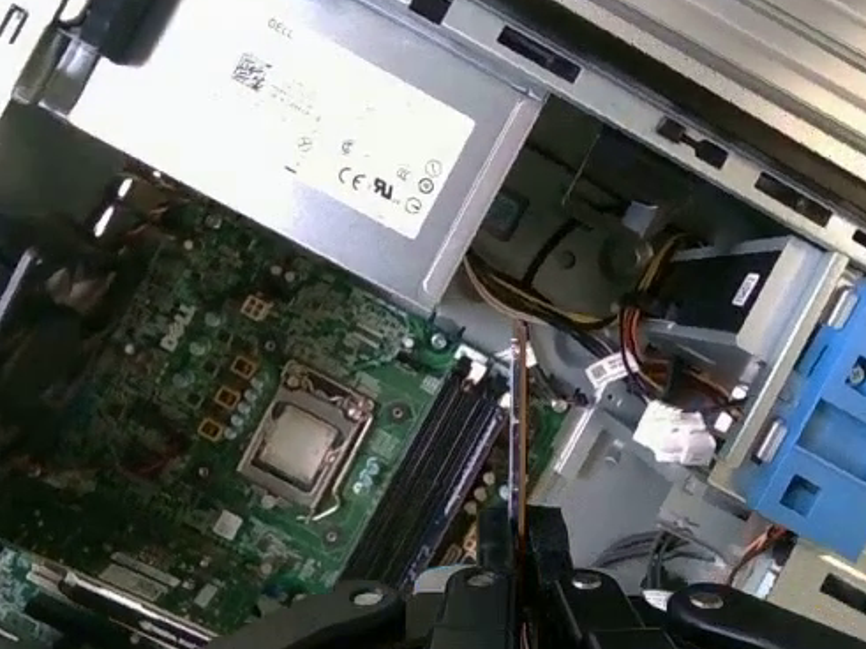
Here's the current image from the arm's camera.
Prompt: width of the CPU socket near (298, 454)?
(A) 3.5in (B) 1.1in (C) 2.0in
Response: C

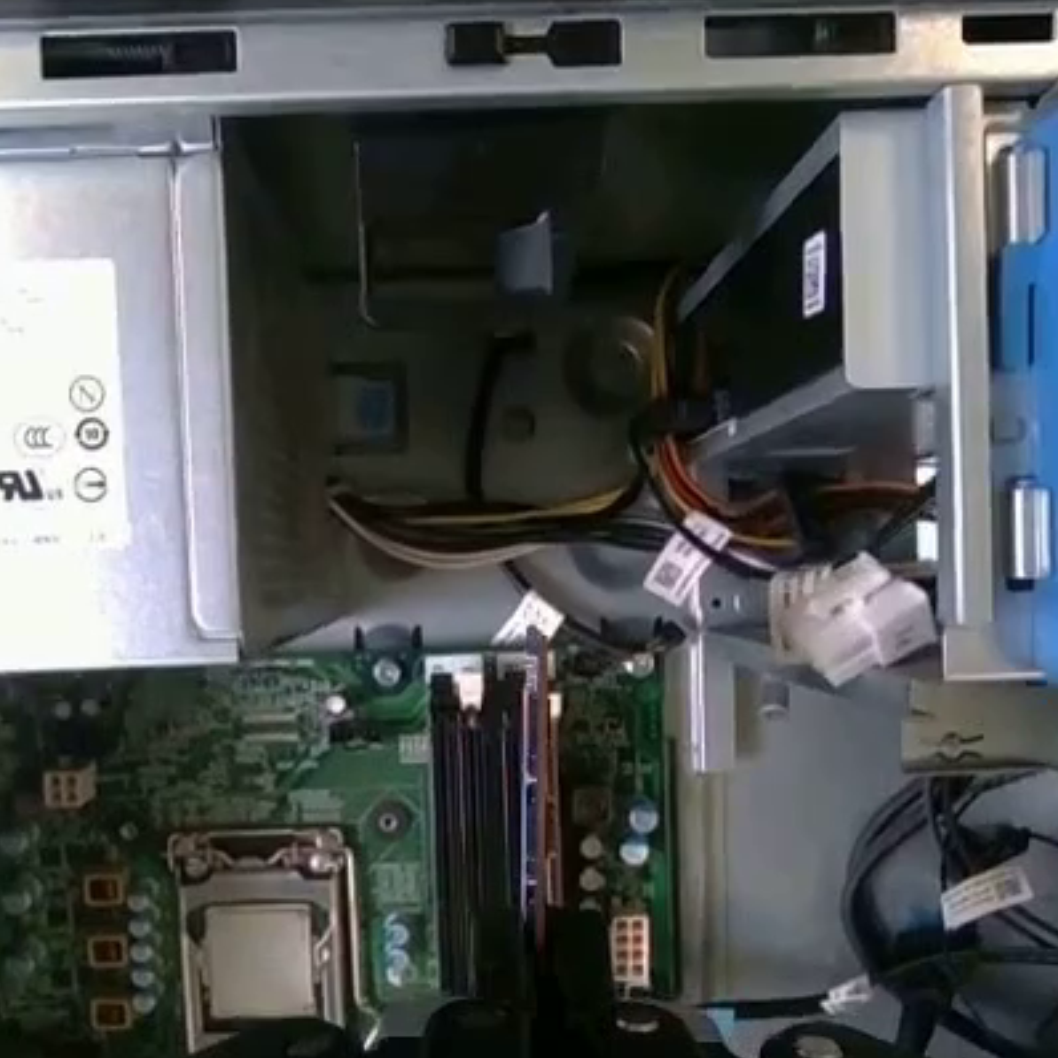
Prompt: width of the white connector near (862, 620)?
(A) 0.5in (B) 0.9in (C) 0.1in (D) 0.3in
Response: B

